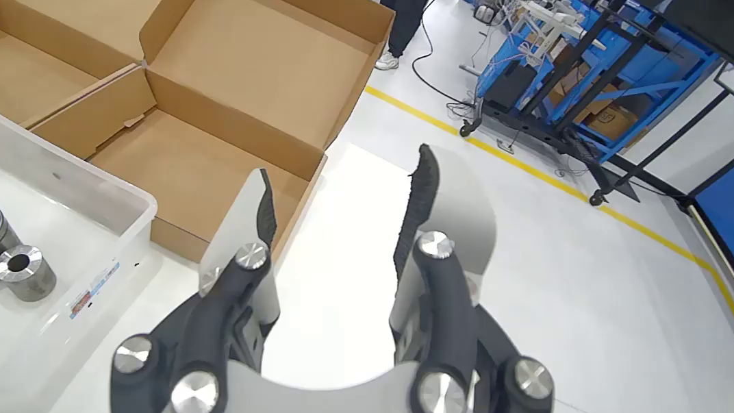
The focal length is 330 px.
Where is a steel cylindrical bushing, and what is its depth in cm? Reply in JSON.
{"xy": [20, 267], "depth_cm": 30.2}
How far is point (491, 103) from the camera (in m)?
2.169
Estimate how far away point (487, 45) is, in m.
3.570
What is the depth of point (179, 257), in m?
0.392
